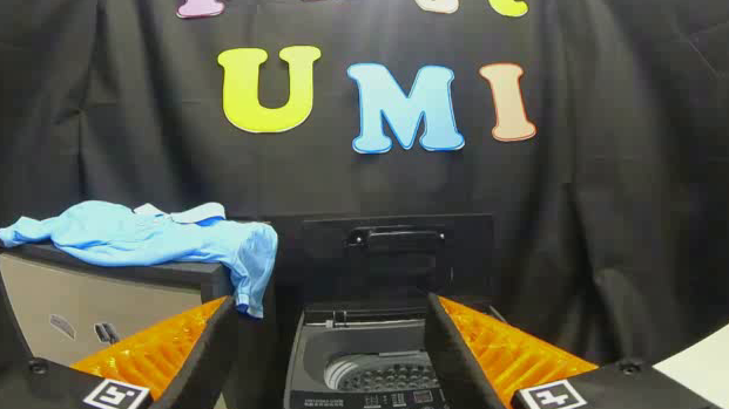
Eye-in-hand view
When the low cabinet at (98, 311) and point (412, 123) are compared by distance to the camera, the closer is the low cabinet at (98, 311).
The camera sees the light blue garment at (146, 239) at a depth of 17.3 inches.
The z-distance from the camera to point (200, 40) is 41.9 inches.
